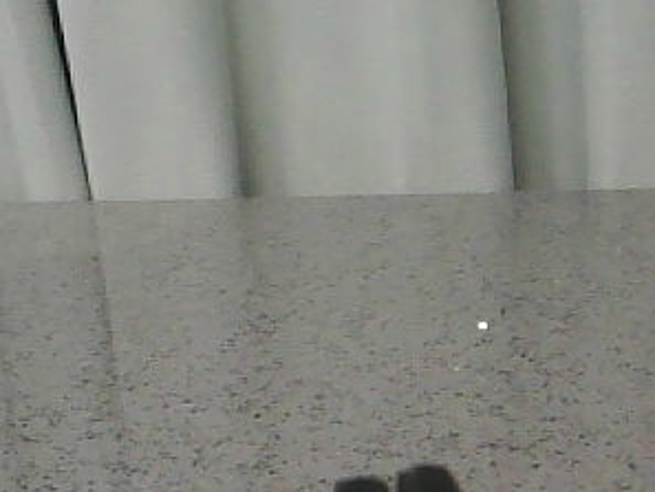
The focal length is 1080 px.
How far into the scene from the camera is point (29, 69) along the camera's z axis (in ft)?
2.199

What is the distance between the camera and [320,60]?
0.656 metres

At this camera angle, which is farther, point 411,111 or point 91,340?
point 411,111

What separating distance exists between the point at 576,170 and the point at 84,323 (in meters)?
0.310

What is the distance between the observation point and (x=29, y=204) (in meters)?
0.692

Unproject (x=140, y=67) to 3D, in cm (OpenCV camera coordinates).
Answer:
(-11.2, -10.7, 65.7)

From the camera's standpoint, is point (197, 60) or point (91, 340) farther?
point (197, 60)

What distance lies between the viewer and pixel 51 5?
0.667 m

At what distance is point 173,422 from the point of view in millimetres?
387

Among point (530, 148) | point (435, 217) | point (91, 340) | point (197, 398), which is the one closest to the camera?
point (197, 398)

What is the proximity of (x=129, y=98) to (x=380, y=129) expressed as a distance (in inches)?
6.04

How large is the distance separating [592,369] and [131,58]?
0.372m

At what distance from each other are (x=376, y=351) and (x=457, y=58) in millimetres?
248

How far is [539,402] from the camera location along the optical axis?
37.7 cm

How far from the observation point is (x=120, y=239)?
608 millimetres

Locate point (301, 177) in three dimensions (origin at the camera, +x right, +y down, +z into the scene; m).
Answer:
(-0.016, -0.043, 0.681)

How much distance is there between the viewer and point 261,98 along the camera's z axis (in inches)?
26.58

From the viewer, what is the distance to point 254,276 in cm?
53.1

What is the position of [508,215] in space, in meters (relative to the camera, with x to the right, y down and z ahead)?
(0.100, -0.017, 0.593)

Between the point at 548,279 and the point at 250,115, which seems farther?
the point at 250,115

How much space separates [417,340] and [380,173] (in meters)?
0.238

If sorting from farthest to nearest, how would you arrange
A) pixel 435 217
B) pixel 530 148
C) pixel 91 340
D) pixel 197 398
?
pixel 530 148
pixel 435 217
pixel 91 340
pixel 197 398

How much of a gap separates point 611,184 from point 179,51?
269 mm
